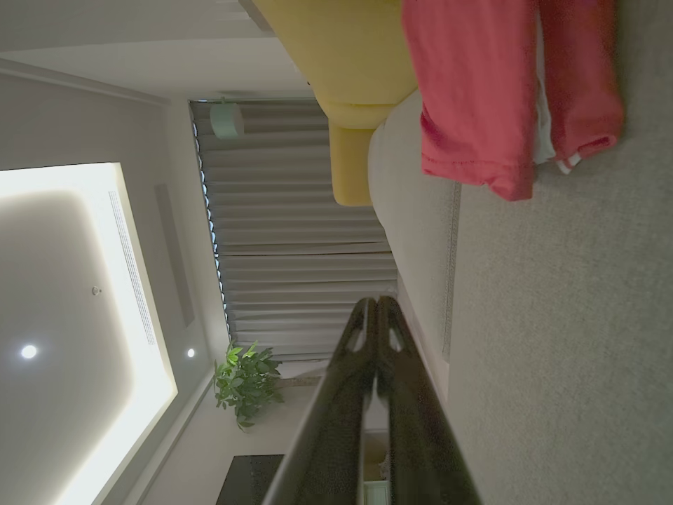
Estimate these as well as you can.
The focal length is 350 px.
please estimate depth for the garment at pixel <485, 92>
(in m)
0.184
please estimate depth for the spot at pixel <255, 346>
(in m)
3.757
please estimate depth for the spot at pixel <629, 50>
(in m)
0.131
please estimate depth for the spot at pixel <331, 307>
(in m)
3.963
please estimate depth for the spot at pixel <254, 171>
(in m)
3.605
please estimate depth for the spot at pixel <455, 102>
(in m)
0.220
